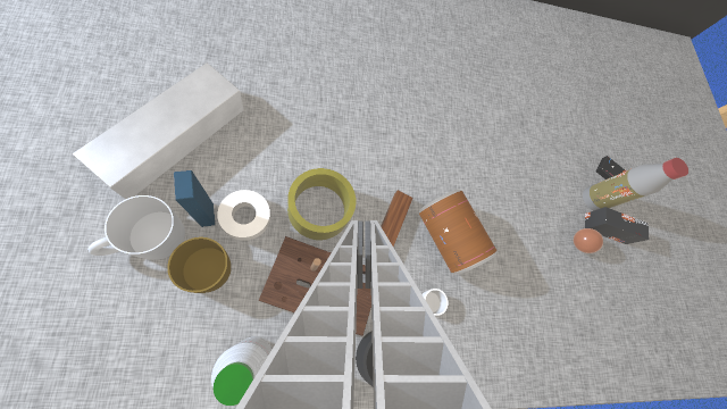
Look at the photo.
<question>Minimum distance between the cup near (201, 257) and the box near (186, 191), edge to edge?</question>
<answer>Around 3 cm.</answer>
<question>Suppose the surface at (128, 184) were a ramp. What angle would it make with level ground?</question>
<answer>Around 90 deg.</answer>
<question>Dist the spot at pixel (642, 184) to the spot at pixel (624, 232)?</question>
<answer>Around 9 cm.</answer>
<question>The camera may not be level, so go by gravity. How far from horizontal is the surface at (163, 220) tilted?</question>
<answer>Around 0 deg.</answer>
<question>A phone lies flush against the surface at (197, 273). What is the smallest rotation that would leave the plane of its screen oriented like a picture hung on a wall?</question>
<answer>Around 90 deg.</answer>
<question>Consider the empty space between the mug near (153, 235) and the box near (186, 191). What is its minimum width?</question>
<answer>Around 2 cm.</answer>
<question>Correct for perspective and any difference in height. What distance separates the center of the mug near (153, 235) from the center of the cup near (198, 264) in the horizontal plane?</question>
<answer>Around 8 cm.</answer>
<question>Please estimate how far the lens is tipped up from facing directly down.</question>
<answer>Around 22 deg.</answer>
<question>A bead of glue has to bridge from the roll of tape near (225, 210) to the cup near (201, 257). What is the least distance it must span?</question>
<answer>Around 2 cm.</answer>
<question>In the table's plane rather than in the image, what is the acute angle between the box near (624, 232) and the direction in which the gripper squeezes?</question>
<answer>Around 16 deg.</answer>
